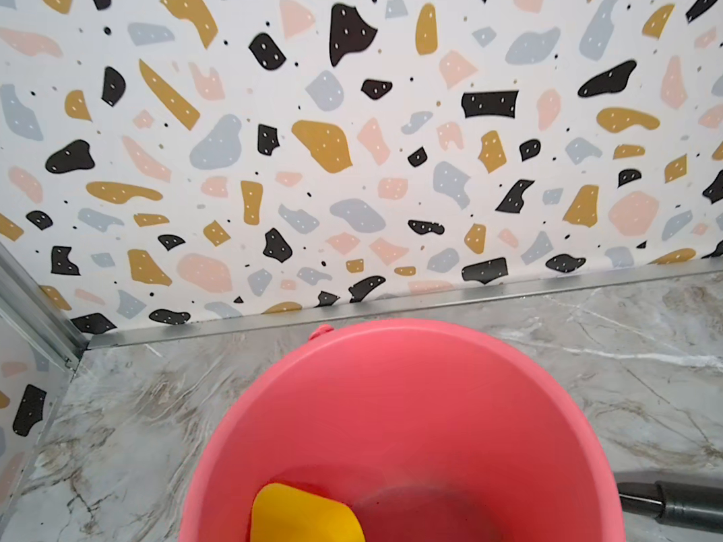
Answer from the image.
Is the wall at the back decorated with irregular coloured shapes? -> Yes, the wall is decorated with irregular coloured shapes.
Estimate the real-world distance between the surface at (42,69) and the red bucket at (401,336). Use inches. Leave out the unit. -> 14
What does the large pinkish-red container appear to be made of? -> Plastic
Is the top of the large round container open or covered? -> The top of the container is open.
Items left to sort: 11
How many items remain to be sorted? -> 11 items
From the camera, how far is the surface at (482,108) in inches? Leave out the unit. -> 17
How far is the red bucket at (401,336) from where the picture was taken in inches? Leave out the unit. -> 11
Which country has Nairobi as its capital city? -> Kenya
I'd like the distance from the camera to the surface at (42,69). Use inches. Leave out the unit. -> 16
